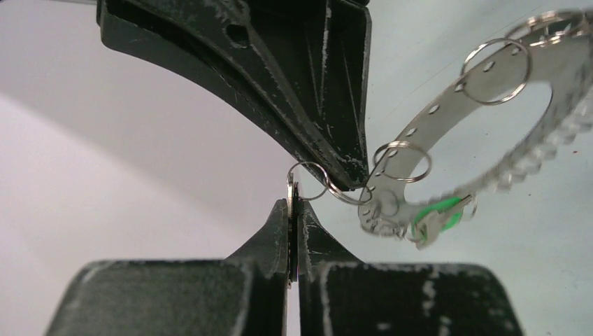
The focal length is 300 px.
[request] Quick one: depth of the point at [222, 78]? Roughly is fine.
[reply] From where the picture was taken, the point at [222, 78] is about 5 inches away.
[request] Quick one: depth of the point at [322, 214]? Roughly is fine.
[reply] From where the picture was taken, the point at [322, 214] is about 29 inches away.
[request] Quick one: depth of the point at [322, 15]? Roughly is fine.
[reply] From where the picture was taken, the point at [322, 15] is about 5 inches away.
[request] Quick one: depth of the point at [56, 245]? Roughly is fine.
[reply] From where the picture was taken, the point at [56, 245] is about 23 inches away.
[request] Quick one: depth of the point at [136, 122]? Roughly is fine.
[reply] From where the picture was taken, the point at [136, 122] is about 28 inches away.
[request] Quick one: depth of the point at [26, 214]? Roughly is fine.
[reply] From where the picture was taken, the point at [26, 214] is about 23 inches away.
